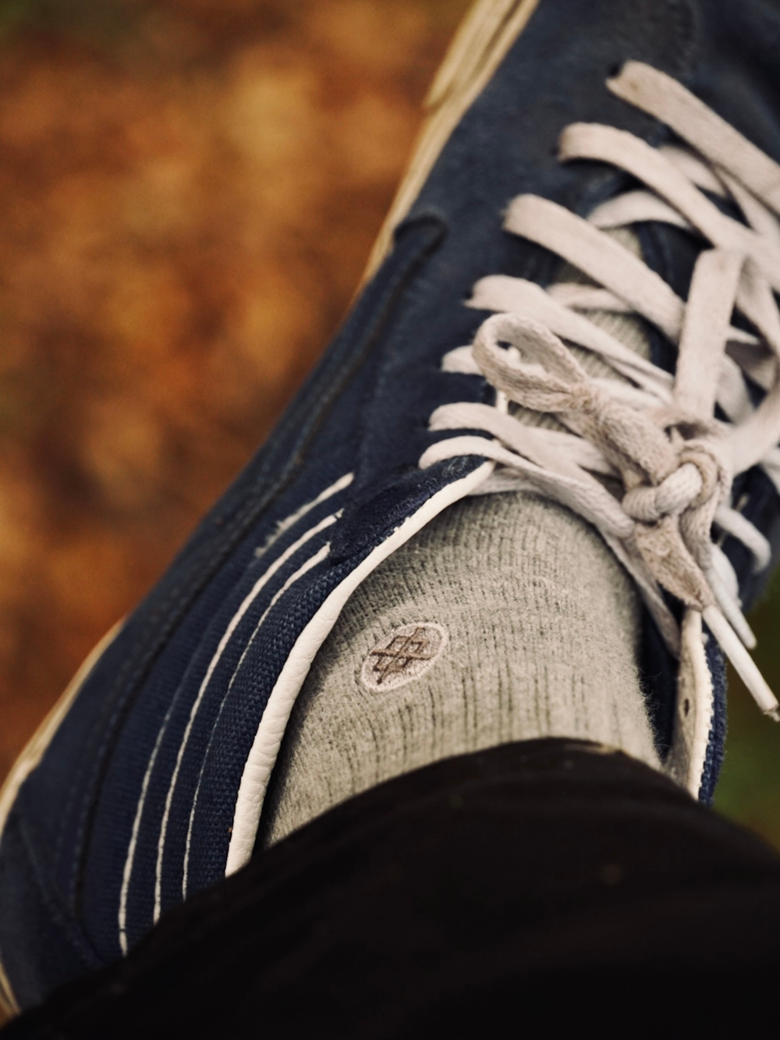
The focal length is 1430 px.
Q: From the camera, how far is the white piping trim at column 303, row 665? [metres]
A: 0.308 metres.
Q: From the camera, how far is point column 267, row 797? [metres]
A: 0.309 metres.
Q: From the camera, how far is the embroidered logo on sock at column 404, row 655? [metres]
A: 0.307 metres.
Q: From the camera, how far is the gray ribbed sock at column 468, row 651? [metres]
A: 0.302 metres.
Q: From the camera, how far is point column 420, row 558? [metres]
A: 0.338 metres.
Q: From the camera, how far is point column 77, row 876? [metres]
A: 0.384 metres.
